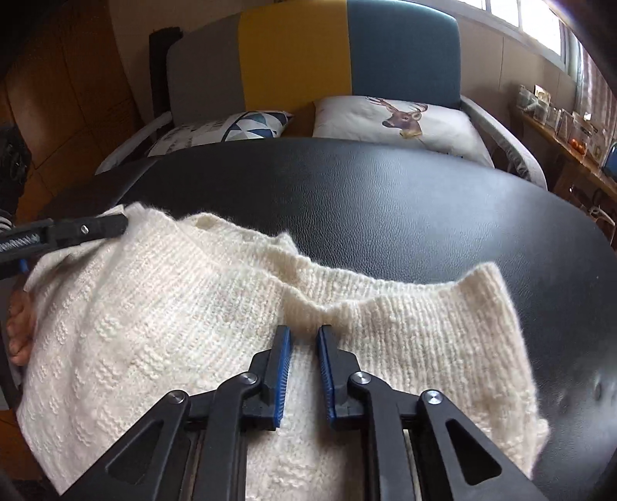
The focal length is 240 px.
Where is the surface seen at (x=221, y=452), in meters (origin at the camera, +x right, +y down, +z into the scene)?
(-0.020, 0.046, 0.044)

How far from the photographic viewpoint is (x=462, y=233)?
0.563 feet

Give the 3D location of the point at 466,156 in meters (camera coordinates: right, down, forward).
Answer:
(0.411, -0.285, 0.446)

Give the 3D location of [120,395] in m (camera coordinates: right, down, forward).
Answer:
(-0.102, 0.071, 0.089)

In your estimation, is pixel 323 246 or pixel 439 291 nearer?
pixel 439 291

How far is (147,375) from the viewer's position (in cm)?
10.3

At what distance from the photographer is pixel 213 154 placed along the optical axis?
0.999ft

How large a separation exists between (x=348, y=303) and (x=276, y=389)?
0.07m

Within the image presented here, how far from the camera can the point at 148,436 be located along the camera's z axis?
0.05 metres

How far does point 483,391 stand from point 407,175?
21.7 centimetres

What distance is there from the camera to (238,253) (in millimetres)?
163

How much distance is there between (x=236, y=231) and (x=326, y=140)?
0.20 meters

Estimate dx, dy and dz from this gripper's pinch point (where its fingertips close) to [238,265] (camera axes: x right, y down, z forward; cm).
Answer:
(-4.4, -3.9, 2.6)

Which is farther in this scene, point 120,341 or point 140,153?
point 140,153

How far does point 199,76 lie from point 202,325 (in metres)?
0.97

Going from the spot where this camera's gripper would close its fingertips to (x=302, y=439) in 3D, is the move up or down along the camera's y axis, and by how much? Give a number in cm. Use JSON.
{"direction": "down", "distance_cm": 4.0}

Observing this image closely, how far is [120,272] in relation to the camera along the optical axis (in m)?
0.14

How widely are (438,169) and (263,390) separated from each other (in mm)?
284

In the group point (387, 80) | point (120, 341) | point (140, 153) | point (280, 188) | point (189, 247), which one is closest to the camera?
point (120, 341)

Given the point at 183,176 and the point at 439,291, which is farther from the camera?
the point at 183,176

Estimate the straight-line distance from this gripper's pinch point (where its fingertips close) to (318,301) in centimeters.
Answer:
2.0

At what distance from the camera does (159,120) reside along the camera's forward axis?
2.316 feet

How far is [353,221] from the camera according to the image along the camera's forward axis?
0.19 meters

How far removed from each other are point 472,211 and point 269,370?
22.8 cm

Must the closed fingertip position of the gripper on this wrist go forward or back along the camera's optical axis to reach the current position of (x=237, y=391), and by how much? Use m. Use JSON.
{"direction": "back", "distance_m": 0.060}

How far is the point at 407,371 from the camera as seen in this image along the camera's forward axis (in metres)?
0.10

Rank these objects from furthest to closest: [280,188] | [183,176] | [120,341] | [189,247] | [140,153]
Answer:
1. [140,153]
2. [183,176]
3. [280,188]
4. [189,247]
5. [120,341]
